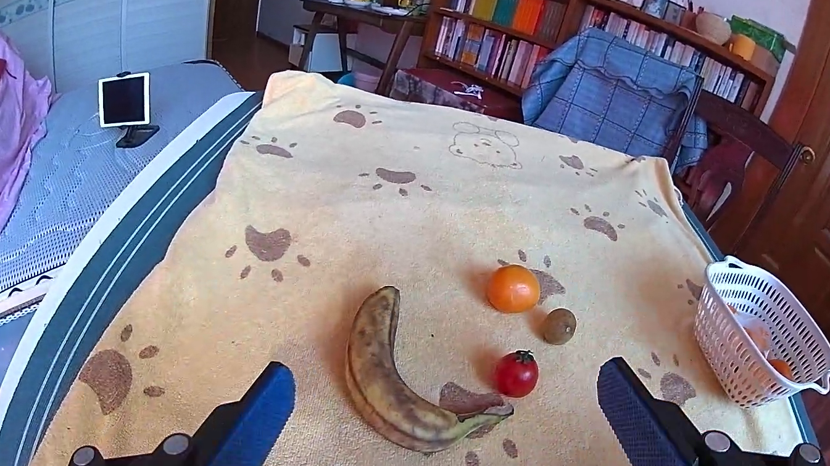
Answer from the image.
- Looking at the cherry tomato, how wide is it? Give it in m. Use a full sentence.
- A gripper closing on the cherry tomato needs an opening of about 0.03 metres.
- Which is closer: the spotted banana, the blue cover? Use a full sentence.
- Of the spotted banana and the blue cover, the one in front from the camera's view is the spotted banana.
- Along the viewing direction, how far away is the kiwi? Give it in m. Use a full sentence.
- From where the picture was taken, the kiwi is about 0.27 metres away.
